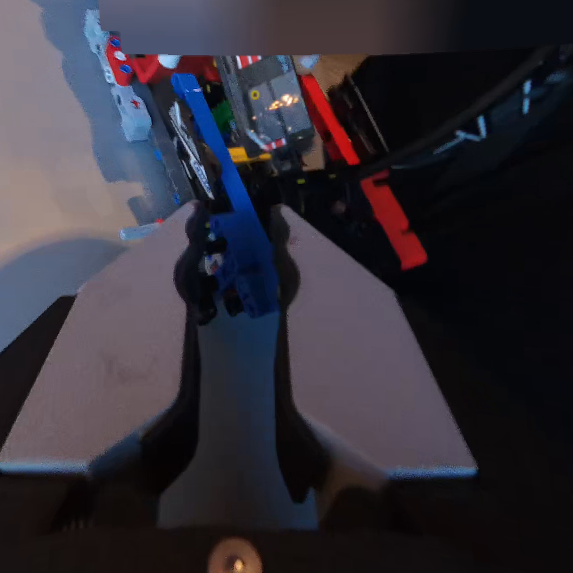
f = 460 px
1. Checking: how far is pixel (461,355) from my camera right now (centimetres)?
8.6
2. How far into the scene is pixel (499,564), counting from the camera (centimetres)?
6.0
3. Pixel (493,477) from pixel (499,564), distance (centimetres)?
1.1
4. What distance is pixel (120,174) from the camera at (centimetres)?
19.7
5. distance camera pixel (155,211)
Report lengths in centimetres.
20.0
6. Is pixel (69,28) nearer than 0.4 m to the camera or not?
yes
